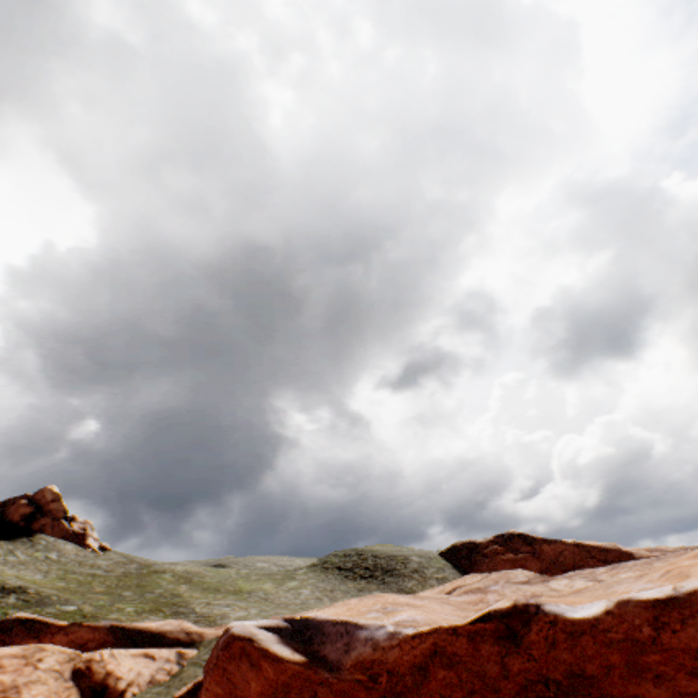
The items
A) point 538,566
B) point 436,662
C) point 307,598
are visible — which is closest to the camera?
point 436,662

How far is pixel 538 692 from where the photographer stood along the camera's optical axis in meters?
14.8

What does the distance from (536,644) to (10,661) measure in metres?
26.0

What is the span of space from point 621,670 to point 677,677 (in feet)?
4.77

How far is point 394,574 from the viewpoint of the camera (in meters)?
55.2

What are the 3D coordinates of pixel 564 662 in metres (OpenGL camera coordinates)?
(6.56, -9.57, -14.22)

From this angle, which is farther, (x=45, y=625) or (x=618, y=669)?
(x=45, y=625)

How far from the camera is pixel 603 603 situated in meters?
14.0

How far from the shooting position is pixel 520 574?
26.2 m

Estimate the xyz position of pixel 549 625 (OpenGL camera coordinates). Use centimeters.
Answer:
(618, -851, -1457)

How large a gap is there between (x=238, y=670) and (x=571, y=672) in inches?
451

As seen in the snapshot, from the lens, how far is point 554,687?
47.8ft

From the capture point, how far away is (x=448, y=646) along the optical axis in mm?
15575

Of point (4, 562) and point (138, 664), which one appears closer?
point (138, 664)

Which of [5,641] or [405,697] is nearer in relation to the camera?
[405,697]

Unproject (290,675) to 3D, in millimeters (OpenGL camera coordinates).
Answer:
(-1988, -11406, -17140)

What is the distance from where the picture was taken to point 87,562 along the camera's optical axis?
61.1 meters

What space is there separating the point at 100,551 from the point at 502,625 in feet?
215

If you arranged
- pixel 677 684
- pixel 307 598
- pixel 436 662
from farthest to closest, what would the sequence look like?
pixel 307 598, pixel 436 662, pixel 677 684

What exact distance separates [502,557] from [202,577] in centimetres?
3521

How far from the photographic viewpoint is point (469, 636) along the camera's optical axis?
50.7 ft

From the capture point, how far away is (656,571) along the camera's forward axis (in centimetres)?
1873

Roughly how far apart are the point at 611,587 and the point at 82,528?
7115cm
